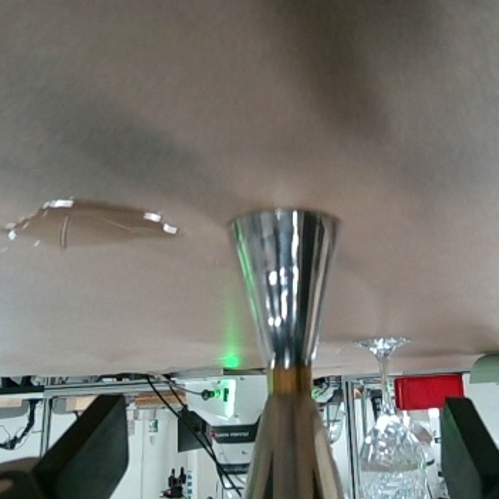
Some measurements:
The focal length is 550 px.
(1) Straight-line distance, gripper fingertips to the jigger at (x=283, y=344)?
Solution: 2.7 centimetres
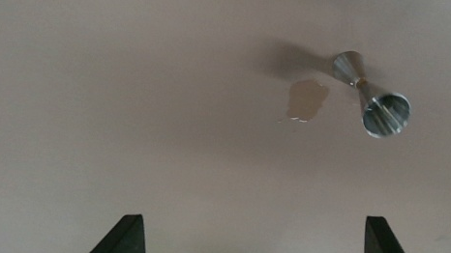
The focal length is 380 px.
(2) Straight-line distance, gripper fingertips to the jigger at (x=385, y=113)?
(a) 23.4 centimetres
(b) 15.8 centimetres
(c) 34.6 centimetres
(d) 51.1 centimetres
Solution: (a) 23.4 centimetres
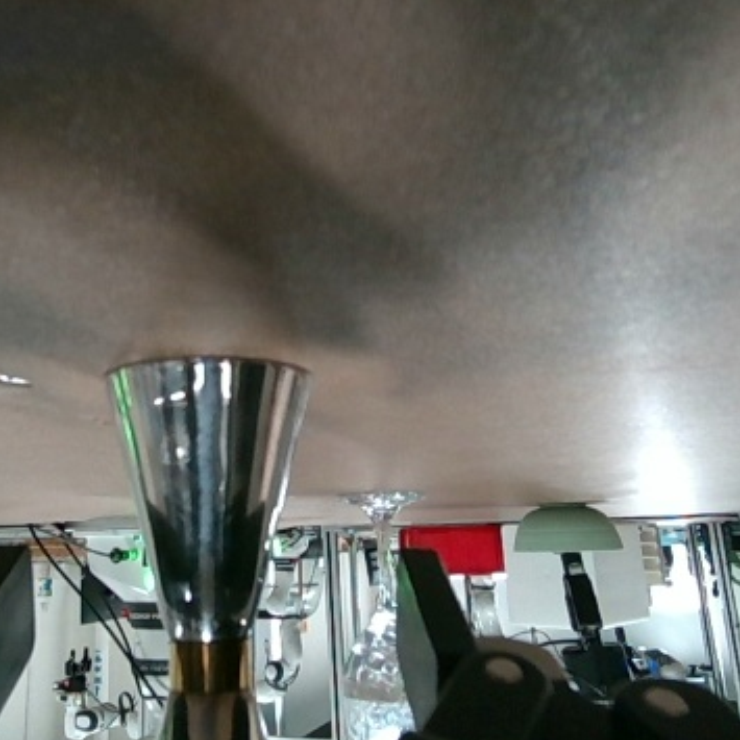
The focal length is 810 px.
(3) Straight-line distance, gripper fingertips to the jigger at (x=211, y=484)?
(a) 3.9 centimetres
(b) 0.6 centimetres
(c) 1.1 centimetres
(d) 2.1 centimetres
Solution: (a) 3.9 centimetres
